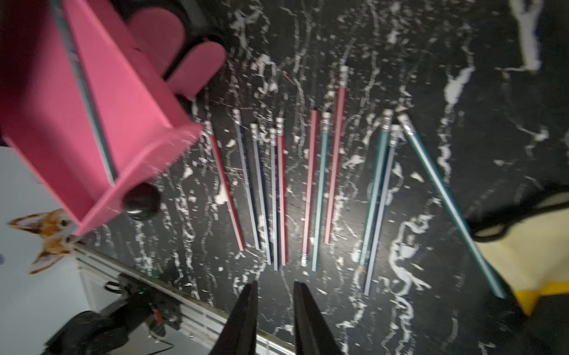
what in-plane offset gets the end effector aligned with the round black knob in the wrist cam view -> 11.2 centimeters to the left, 0.1 centimeters up
how far ahead along the gripper direction is the round black knob -> 7.6 centimeters
